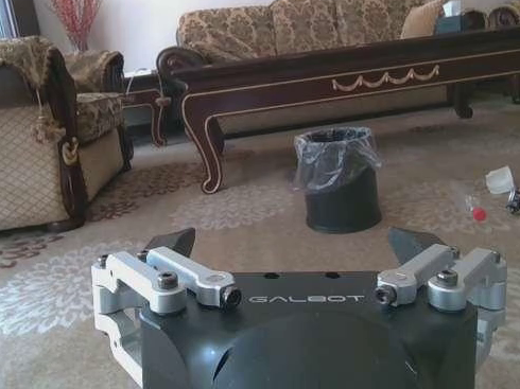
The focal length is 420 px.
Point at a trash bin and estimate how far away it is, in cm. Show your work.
Position in the image: (339, 160)
Edge pixels: (295, 180), (376, 180)
Apparent size = 376 − 295 = 81 px
Actual size ≈ 22.6 cm
Depth = focal length × actual size ÷ apparent size = 420 × 22.6 ÷ 81 = 117.2 cm
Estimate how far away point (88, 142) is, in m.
1.701
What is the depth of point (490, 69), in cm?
174.7
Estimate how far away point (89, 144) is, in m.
1.713
